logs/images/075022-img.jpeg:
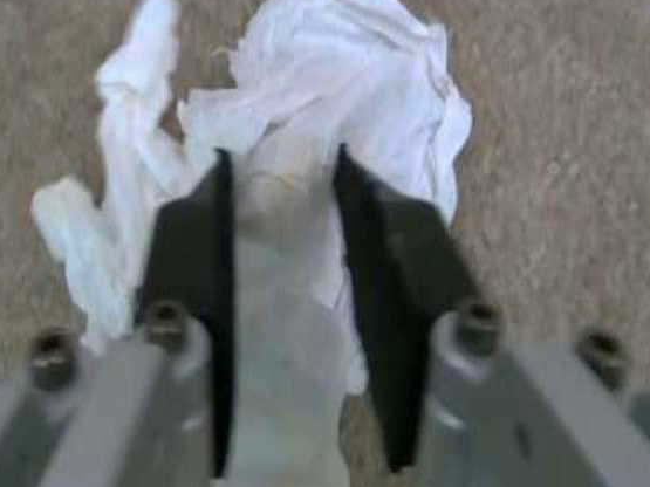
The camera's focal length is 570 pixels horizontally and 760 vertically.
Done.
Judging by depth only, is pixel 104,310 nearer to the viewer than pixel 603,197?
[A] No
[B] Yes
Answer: B
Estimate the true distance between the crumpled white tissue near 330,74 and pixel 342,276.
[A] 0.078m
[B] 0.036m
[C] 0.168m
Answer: B
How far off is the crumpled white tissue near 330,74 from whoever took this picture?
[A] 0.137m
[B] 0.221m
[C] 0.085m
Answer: A
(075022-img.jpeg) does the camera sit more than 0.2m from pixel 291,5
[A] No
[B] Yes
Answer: A
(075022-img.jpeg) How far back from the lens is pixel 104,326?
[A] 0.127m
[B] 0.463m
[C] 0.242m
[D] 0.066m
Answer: A
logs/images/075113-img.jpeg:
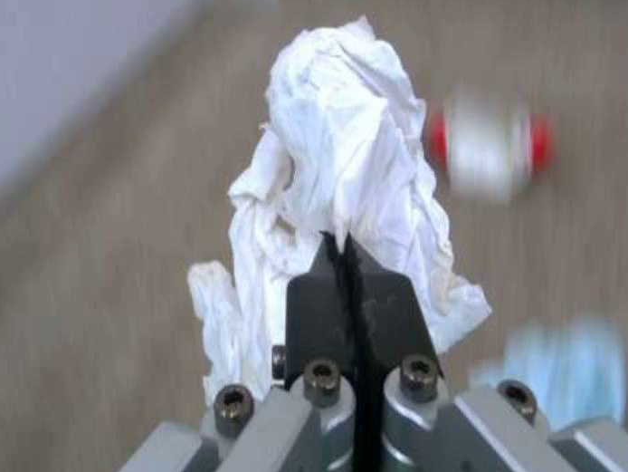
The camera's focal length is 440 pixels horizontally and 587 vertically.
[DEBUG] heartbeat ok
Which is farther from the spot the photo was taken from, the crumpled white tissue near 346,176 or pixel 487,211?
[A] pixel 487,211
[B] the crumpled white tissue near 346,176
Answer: A
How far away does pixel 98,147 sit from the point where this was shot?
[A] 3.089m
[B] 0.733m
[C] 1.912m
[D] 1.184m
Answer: B
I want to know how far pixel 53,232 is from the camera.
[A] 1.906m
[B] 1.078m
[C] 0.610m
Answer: C
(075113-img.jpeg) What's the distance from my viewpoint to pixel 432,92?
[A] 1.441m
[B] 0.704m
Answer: B
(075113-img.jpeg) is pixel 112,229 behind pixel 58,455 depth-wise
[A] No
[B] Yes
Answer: B
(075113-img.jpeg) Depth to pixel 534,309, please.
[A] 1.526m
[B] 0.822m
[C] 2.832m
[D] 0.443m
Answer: D
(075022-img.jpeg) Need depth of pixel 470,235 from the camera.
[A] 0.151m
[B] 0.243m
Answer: A
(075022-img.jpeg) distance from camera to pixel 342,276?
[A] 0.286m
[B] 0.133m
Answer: B
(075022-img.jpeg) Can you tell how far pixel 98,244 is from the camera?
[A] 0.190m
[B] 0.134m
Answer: B
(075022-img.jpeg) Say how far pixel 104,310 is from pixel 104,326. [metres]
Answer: 0.003m
